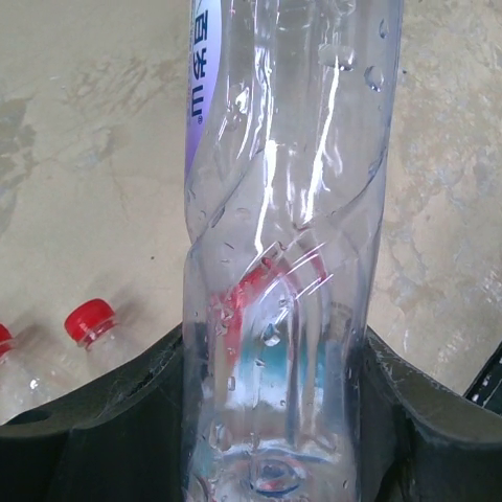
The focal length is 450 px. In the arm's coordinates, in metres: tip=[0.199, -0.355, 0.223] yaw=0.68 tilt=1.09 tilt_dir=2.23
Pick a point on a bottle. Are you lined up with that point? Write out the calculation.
Bottle: pixel (289, 210)
Where the gripper would land, going straight down: (277, 328)
Error right in the image ≈ 0.002 m
Error up in the image ≈ 0.028 m
Image right, in the arm's axes = (cos(yaw), sin(yaw)) = (cos(0.68), sin(0.68)) = (0.778, 0.629)
Image up, in the arm's axes = (-sin(yaw), cos(yaw)) = (-0.629, 0.778)
Move = error right · image right + error up · image up = 0.002 · (0.778, 0.629) + 0.028 · (-0.629, 0.778) = (-0.016, 0.023) m
Goal = tip + move = (0.199, -0.355) + (-0.016, 0.023) = (0.183, -0.332) m
Distance to move = √((-0.016)² + 0.023²) = 0.028 m
Lined up (within 0.02 m)? 0.028 ≥ 0.02, so no
